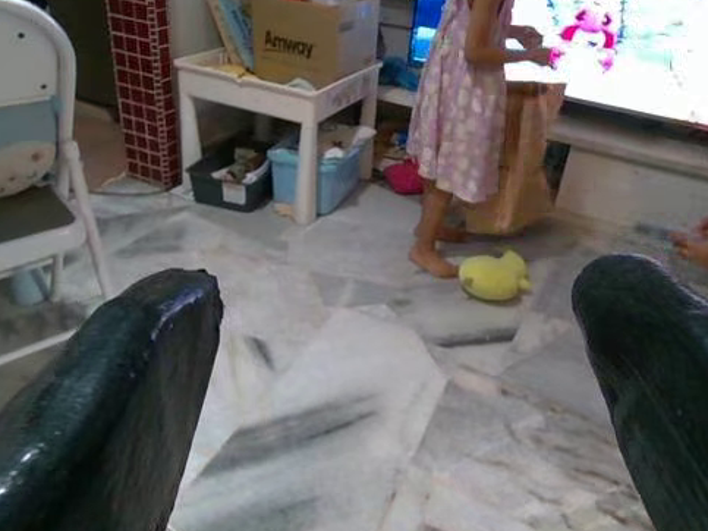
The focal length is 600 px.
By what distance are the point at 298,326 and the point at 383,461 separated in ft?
1.36

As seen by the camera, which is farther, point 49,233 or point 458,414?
point 458,414

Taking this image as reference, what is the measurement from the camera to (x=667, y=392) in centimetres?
7.5

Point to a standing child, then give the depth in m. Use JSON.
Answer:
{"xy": [469, 71], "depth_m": 1.366}

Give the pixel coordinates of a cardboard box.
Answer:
(314, 38)

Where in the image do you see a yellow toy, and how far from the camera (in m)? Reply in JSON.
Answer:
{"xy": [496, 276], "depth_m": 1.507}

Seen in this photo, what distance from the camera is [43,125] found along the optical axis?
89.9 cm

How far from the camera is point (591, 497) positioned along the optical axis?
1051 mm

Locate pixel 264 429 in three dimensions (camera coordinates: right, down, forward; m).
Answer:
(-0.168, 0.307, 1.123)

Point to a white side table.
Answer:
[273,90]

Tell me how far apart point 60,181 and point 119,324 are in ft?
3.51

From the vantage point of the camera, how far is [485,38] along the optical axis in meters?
1.32

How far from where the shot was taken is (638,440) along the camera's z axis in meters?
0.08

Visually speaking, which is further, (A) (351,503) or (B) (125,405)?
(A) (351,503)

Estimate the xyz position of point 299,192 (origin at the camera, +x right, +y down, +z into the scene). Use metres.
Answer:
(-0.159, -0.214, 1.743)

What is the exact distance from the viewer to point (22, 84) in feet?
2.71

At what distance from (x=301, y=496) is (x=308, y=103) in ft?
3.33

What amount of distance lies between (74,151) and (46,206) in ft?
0.33

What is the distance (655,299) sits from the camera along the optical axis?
80 mm

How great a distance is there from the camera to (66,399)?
0.201 feet

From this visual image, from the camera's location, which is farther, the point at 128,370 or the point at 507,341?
the point at 507,341
